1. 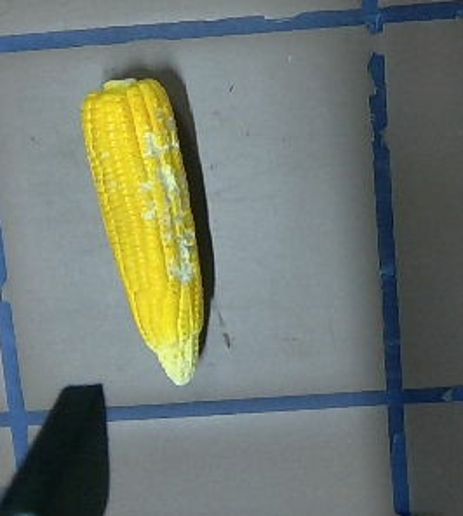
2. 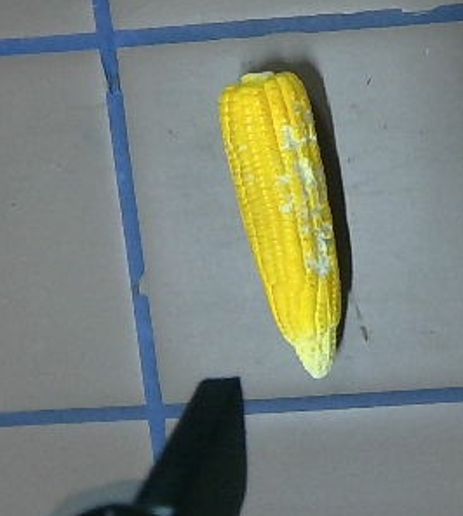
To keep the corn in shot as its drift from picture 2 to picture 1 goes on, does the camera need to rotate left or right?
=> left
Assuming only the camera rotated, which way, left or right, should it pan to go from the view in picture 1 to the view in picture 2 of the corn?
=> left
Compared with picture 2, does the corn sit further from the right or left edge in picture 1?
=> right
